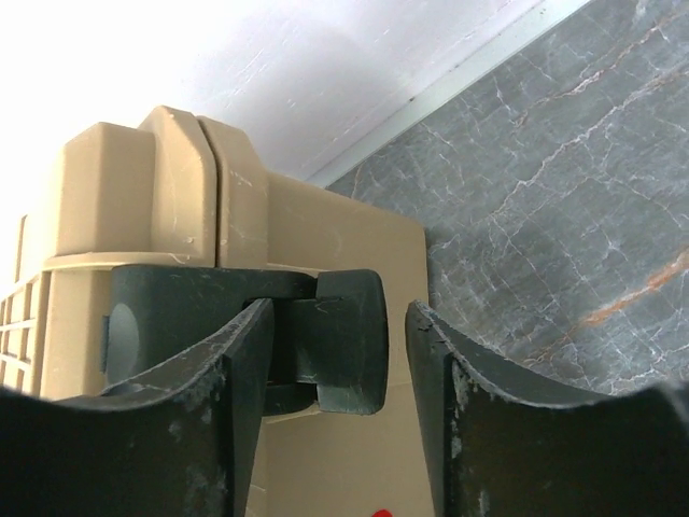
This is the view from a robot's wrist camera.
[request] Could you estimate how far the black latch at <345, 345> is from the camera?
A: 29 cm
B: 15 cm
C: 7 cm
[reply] B: 15 cm
